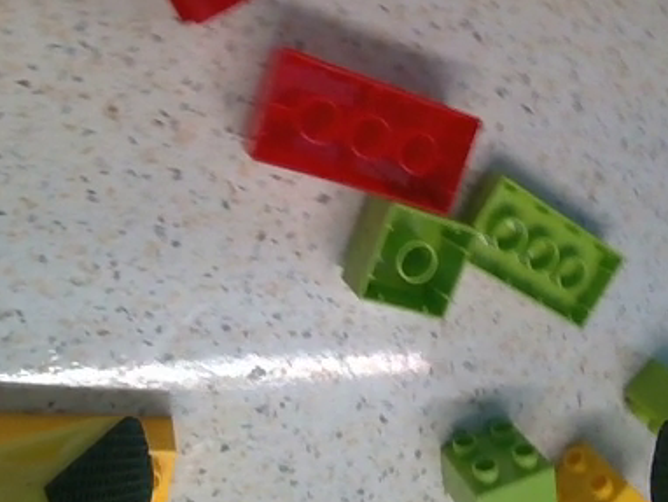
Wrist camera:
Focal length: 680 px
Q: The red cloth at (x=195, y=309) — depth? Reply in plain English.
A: I don't see the red cloth anywhere in the frame.
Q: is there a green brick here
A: yes
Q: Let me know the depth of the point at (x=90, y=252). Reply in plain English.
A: It's 205 mm away.
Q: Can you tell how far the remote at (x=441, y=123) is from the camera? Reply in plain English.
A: I can't tell, because I don't see any remote.
